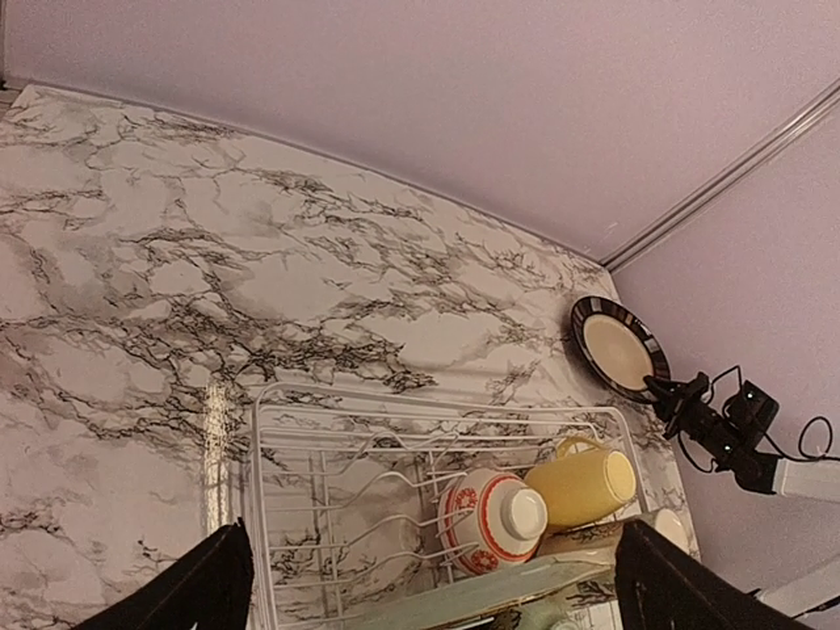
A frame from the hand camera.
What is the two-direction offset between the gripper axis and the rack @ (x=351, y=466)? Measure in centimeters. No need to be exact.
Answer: It's 7 cm to the left and 19 cm down.
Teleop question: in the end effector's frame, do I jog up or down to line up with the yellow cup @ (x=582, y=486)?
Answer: Go down.
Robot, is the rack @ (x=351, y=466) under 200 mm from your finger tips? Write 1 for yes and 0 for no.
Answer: 0
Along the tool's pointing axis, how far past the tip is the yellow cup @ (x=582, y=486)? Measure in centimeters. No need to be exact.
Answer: Around 23 cm forward.
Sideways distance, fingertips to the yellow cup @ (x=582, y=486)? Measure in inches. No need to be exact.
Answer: 6 in to the right, more or less.
